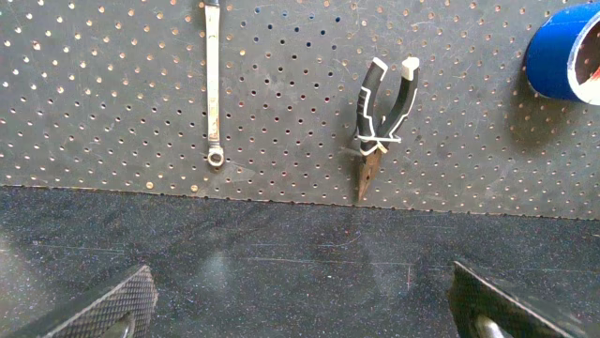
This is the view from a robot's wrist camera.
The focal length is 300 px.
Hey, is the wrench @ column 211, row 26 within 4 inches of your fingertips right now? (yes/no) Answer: No
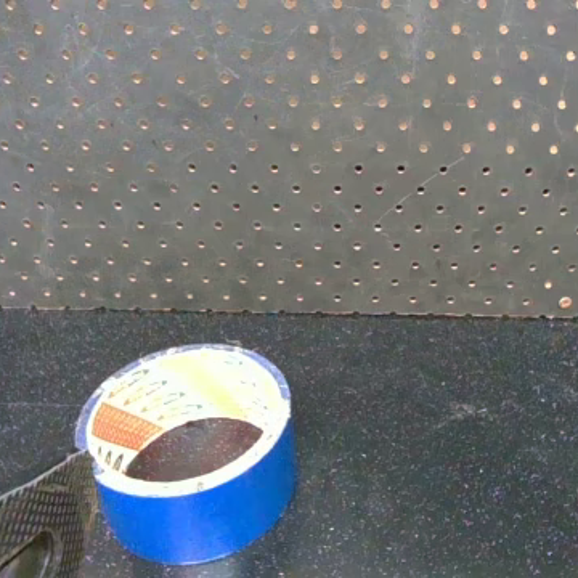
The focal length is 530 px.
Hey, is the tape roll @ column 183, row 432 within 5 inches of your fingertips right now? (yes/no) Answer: No
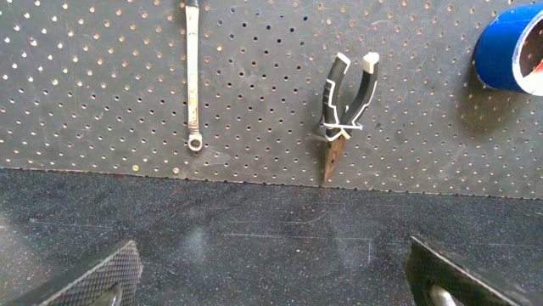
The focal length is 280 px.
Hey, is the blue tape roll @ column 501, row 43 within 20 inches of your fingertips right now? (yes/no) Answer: Yes
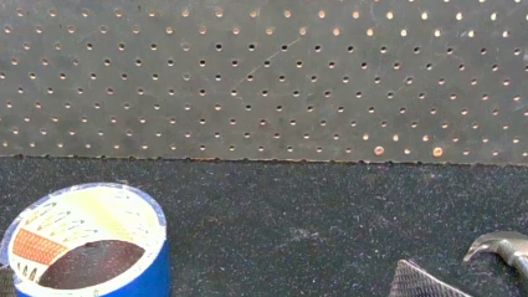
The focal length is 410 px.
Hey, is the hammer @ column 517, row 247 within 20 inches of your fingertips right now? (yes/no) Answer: Yes
